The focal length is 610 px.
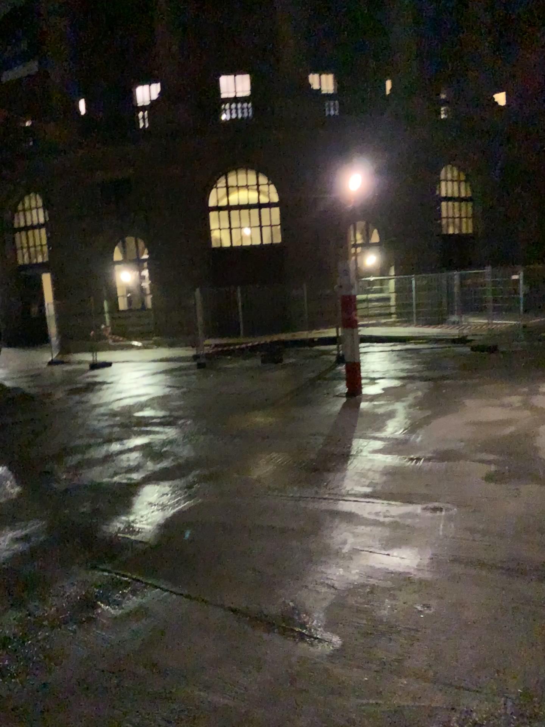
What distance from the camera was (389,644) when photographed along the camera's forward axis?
2.46 metres

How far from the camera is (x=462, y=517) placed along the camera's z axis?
382cm

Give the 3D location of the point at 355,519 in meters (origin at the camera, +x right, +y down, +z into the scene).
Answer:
(0.54, 1.05, 3.89)

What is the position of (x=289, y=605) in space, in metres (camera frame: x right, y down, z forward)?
(0.09, 1.17, 2.83)

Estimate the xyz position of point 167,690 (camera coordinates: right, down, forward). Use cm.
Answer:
(-39, 125, 226)

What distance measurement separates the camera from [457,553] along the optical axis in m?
3.30

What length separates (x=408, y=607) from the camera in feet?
9.00

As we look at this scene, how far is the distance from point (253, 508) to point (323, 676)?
196cm

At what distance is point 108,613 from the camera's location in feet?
9.31

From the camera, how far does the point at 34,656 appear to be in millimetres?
2523

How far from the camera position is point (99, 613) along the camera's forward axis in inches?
112

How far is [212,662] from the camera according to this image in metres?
2.42

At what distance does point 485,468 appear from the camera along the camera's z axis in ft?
15.5

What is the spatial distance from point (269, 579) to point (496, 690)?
1251 mm
